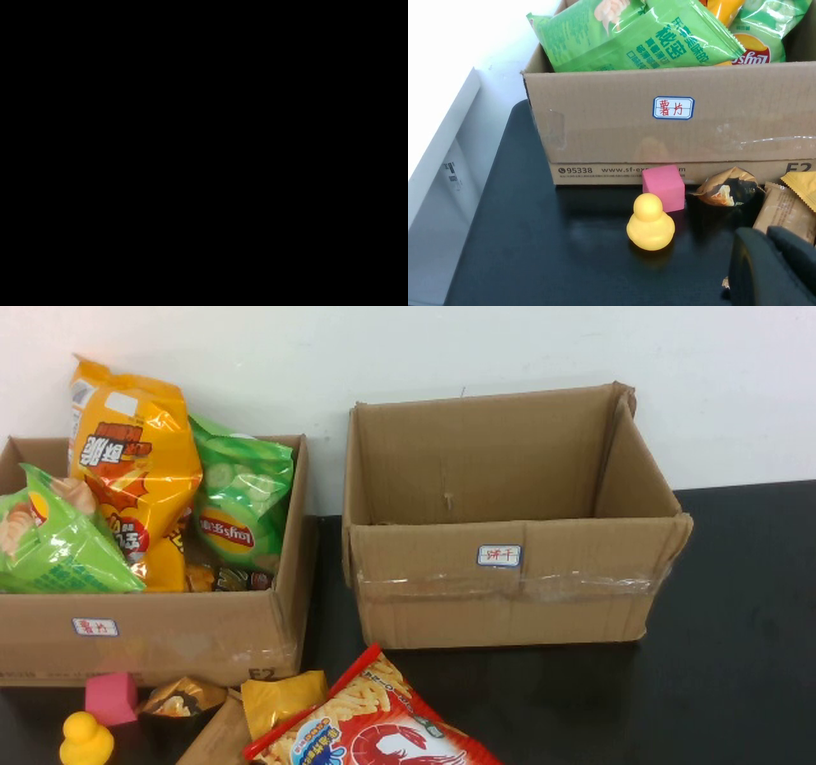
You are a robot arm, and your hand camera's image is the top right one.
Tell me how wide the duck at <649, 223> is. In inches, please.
1.7 in
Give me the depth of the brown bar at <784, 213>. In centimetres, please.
36.0 cm
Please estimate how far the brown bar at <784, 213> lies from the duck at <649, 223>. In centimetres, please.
12.4 cm
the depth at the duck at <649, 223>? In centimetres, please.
36.8 cm
